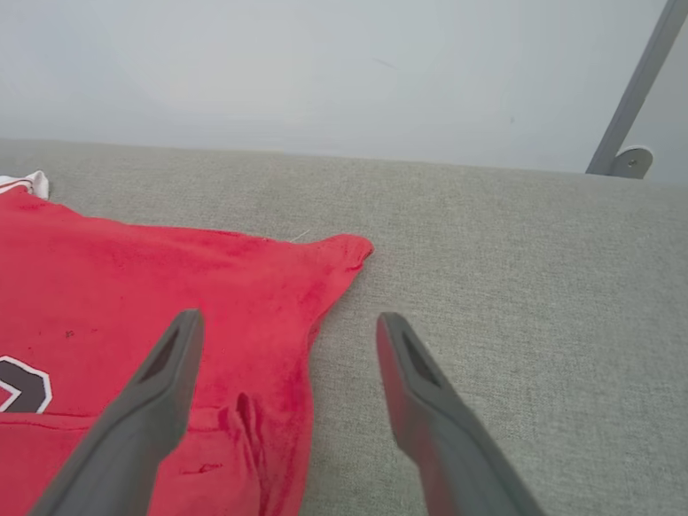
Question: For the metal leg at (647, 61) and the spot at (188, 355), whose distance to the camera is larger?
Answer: the metal leg at (647, 61)

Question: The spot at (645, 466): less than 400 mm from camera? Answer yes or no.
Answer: yes

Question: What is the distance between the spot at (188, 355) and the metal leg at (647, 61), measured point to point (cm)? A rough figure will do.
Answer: 57 cm

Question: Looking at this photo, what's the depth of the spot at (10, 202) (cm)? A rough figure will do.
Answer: 30 cm

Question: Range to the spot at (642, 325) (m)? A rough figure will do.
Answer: 0.27 m

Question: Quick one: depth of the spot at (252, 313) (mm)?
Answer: 251 mm

